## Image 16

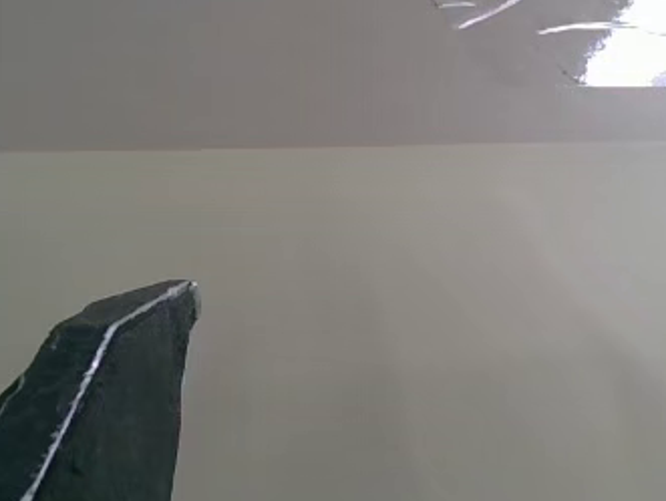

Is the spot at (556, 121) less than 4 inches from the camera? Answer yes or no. no
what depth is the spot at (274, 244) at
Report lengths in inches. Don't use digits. six inches
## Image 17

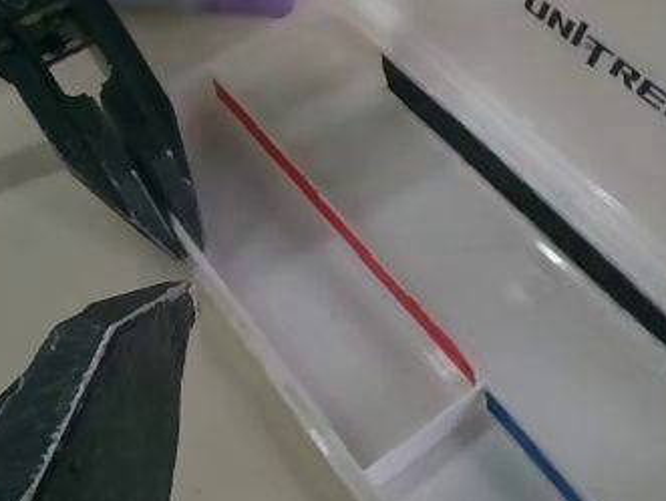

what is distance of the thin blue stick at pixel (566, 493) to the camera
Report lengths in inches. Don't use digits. seven inches
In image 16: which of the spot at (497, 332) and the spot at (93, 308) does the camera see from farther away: the spot at (497, 332)
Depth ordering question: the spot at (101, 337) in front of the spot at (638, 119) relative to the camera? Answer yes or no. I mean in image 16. yes
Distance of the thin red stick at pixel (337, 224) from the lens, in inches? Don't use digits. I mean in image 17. nine inches
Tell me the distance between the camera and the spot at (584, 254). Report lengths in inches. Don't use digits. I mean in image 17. nine inches
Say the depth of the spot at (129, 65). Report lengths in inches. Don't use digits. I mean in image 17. eight inches
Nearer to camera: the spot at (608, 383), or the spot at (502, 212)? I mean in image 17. the spot at (608, 383)
